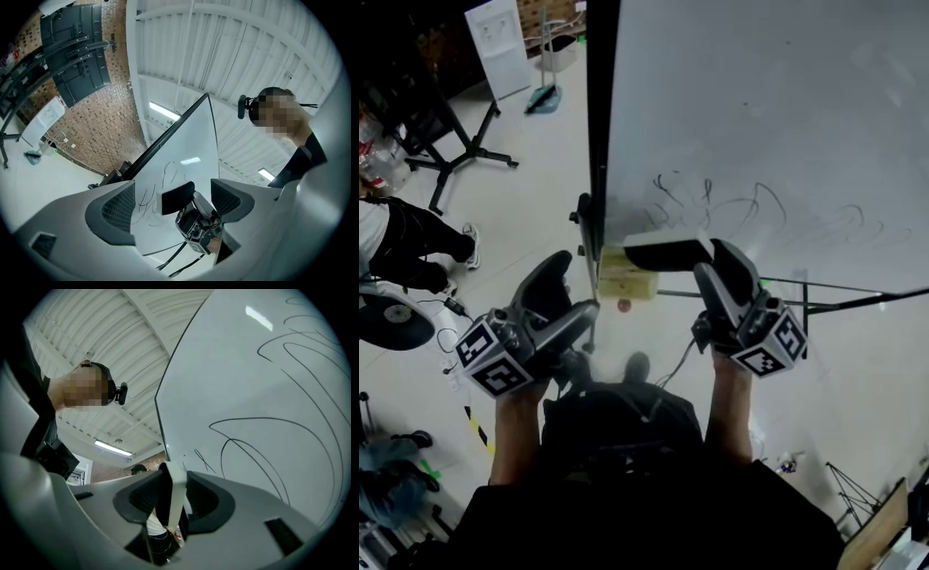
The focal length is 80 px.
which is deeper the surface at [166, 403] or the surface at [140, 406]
It's the surface at [140, 406].
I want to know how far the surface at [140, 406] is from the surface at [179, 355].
I'd say 1.816 meters.
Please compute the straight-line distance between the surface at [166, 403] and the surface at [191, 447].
About 0.230 meters, straight-line.
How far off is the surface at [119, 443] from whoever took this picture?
Depth: 2.027 meters.
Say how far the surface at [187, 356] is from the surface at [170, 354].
1.300 meters
